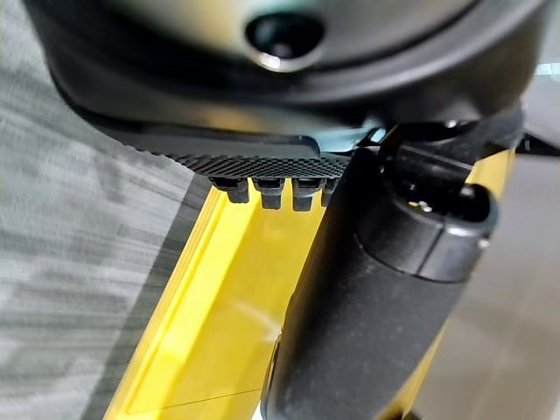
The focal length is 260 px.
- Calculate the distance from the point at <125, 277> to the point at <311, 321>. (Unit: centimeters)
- Roughly 71.6 centimeters in a straight line.
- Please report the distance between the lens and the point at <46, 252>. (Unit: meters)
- 0.528 meters or so.
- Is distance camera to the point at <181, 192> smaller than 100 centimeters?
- Yes
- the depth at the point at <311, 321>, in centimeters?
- I'd estimate 7.7 centimeters.
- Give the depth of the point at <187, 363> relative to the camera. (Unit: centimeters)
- About 59.8 centimeters from the camera.
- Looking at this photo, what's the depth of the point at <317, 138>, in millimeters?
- 62 millimeters, roughly.
